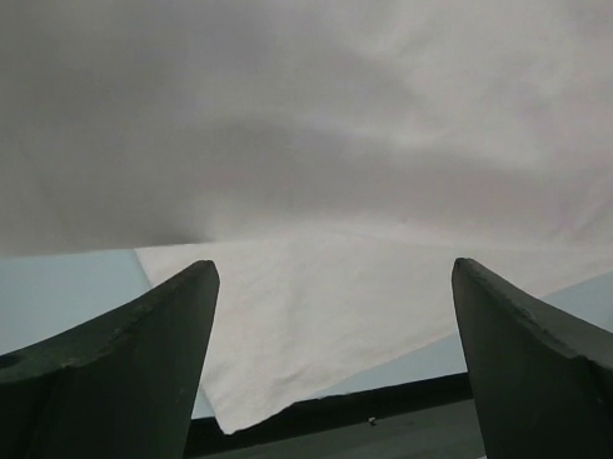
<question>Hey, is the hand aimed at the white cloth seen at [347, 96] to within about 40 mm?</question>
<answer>Yes</answer>
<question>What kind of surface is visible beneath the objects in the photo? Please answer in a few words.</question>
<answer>A plain, pale blue-grey surface.</answer>
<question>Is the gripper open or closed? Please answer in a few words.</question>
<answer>The gripper is open.</answer>
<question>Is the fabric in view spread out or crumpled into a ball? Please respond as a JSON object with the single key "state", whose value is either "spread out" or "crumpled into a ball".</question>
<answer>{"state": "spread out"}</answer>
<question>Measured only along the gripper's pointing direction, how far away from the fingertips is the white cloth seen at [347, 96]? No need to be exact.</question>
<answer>Roughly 55 mm</answer>
